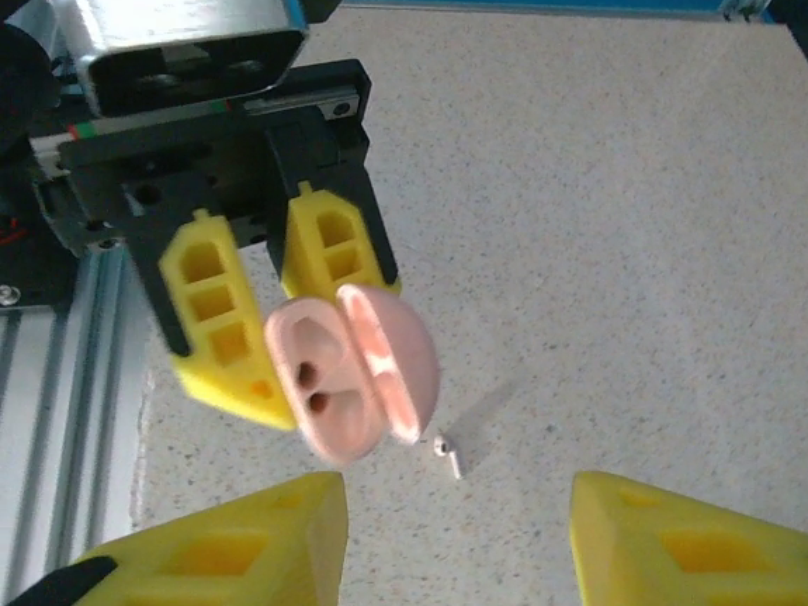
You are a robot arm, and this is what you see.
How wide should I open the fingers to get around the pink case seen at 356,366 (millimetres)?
42
